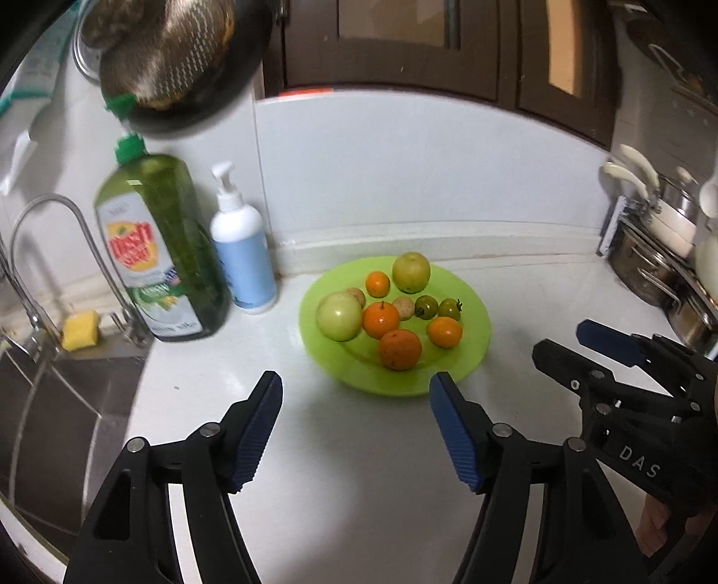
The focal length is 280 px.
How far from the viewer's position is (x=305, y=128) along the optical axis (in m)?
0.276

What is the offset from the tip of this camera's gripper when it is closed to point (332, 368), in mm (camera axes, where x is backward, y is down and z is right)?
(-126, 25, -22)

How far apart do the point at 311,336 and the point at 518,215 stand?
0.399 metres

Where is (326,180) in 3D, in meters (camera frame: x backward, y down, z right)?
(-0.328, -0.159, -0.037)

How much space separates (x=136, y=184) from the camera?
6.72 inches

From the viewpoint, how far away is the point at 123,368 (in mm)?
283

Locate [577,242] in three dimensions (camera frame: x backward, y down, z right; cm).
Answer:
(-44.4, -13.6, 48.2)

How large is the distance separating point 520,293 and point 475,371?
17.8 cm

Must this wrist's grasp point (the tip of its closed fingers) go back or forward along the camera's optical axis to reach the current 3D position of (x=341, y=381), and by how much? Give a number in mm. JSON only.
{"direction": "forward", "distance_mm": 115}

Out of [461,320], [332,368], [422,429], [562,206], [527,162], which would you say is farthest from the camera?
[562,206]

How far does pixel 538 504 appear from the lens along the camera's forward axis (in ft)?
0.505

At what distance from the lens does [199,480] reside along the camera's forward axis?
0.173 ft

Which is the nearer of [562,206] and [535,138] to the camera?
[535,138]

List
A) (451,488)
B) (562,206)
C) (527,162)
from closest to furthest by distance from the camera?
(451,488) → (527,162) → (562,206)

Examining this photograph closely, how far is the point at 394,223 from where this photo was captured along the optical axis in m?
0.386

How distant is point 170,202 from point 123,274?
9.8 centimetres

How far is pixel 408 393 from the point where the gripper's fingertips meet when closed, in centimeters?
12.2

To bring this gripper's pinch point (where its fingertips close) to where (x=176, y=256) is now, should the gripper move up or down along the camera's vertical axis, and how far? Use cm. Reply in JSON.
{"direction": "up", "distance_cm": 8.3}

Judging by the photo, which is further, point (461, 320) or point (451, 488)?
point (461, 320)

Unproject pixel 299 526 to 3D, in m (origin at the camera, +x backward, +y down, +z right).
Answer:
(-0.160, 0.172, -0.044)

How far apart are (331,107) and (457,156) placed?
0.602ft

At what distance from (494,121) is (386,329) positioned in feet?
1.080

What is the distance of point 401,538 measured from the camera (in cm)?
15.3

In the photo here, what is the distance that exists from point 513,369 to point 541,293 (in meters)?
0.179

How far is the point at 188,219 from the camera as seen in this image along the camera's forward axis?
0.233 metres

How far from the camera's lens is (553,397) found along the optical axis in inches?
9.22

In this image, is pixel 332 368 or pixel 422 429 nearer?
pixel 422 429
